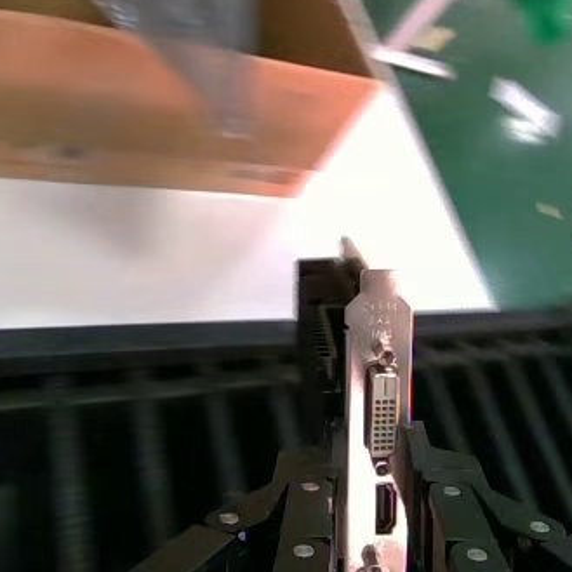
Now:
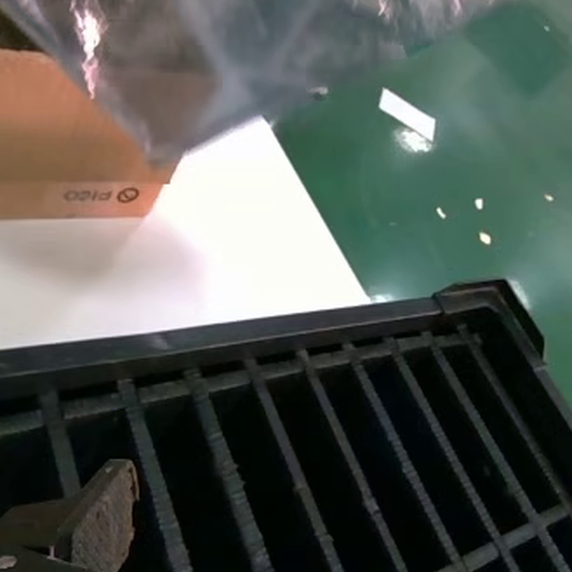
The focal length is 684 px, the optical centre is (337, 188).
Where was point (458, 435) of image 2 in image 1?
[560, 441]
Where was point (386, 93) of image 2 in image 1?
[507, 82]
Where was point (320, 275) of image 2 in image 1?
[440, 269]
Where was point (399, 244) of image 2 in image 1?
[501, 234]
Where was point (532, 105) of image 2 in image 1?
out of view
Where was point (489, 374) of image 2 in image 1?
out of view
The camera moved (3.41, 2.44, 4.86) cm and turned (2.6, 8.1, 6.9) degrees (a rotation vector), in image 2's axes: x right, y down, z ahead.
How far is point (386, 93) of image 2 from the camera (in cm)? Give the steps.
In image 1: (507, 82)
Lens distortion: small
With the camera's turn undone = (507, 82) rotated by (-2.6, -8.1, -6.9) degrees = (395, 102)
Disparity in x = 395 - 386 = 9 px, too small to triangulate
Depth ~ 271.2 cm
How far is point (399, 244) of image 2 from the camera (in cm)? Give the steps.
In image 1: (501, 234)
Lens distortion: small
With the camera's turn undone = (501, 234) rotated by (-2.6, -8.1, -6.9) degrees = (408, 250)
Disparity in x = 408 - 399 = 9 px, too small to triangulate
Depth ~ 207.0 cm
